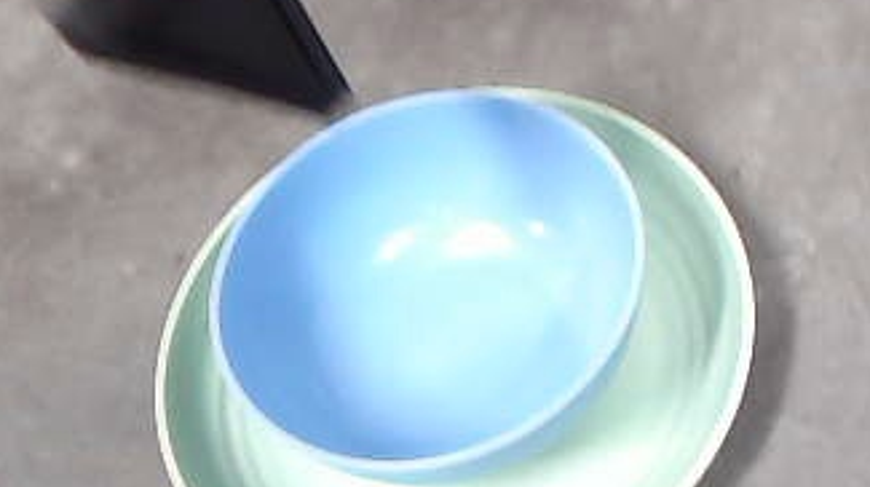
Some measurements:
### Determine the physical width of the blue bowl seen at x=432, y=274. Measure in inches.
5.2 inches

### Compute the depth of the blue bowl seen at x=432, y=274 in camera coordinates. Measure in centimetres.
43.4 centimetres

